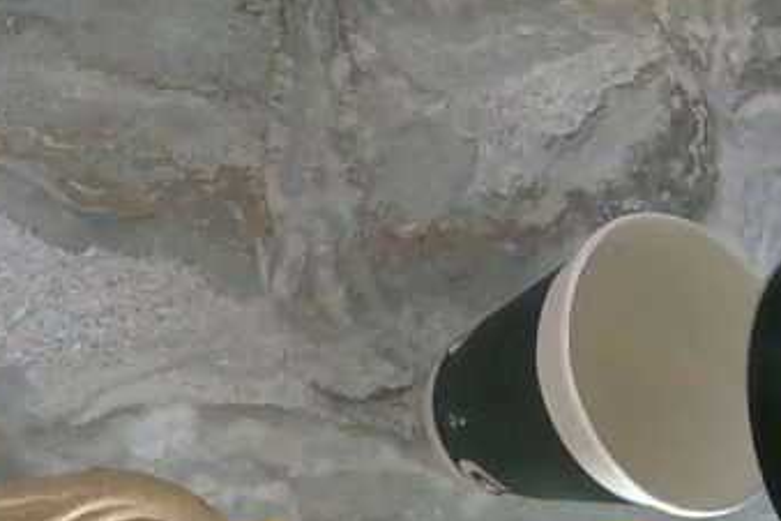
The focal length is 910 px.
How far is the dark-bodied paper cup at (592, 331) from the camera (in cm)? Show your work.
Physical span ≈ 7.7 cm
Edges: (592, 236), (592, 501)
Apparent span = 501 − 236 = 265 px
Distance from the camera = focal length × physical span ÷ apparent span = 910 × 7.7 ÷ 265 = 26.4 cm
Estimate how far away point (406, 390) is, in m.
0.340
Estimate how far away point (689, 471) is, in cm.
25.6
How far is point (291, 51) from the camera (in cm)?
36.5
